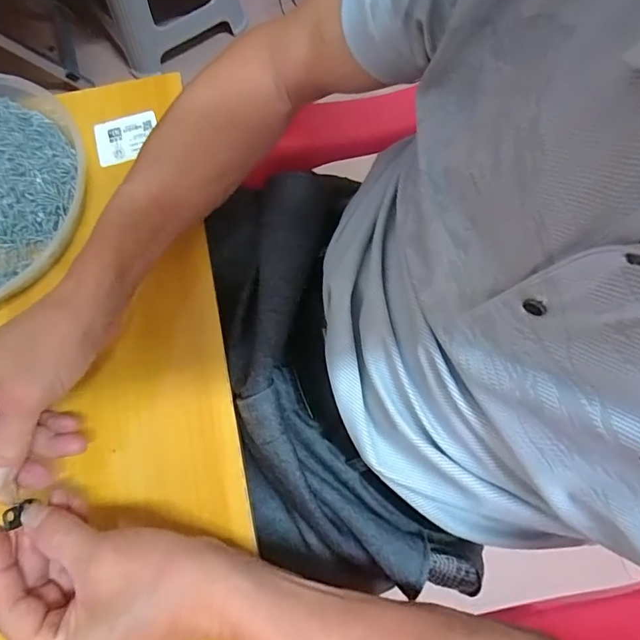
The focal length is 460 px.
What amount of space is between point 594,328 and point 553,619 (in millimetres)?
243

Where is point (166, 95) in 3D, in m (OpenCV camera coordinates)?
(-0.162, -0.237, 0.438)

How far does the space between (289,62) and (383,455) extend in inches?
11.27

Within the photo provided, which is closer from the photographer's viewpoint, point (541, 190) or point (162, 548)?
point (541, 190)

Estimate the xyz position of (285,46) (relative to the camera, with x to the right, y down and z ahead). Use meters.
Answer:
(-0.026, -0.203, 0.311)

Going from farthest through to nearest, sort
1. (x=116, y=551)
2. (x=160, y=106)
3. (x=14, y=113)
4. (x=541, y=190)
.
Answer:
(x=160, y=106)
(x=14, y=113)
(x=116, y=551)
(x=541, y=190)

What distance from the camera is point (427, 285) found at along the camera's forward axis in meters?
0.279

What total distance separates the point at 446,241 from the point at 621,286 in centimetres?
9.2

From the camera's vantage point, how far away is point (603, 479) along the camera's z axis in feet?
0.788

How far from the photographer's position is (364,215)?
1.141 ft

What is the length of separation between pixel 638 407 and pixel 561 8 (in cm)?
17.1

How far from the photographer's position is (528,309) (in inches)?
9.10

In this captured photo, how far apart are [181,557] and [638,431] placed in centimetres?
23.2

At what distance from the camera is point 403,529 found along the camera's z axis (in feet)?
1.250

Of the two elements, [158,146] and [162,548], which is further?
[158,146]

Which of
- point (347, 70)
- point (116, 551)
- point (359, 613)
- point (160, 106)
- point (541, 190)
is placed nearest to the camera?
point (541, 190)

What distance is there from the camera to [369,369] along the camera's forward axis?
1.076 feet

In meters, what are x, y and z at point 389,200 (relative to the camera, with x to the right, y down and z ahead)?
(0.049, -0.090, 0.330)

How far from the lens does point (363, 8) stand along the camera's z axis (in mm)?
267

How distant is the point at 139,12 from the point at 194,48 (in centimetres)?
15.9

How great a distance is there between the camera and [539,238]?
0.219 m

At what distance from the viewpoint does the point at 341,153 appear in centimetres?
43.8

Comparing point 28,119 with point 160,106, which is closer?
point 28,119
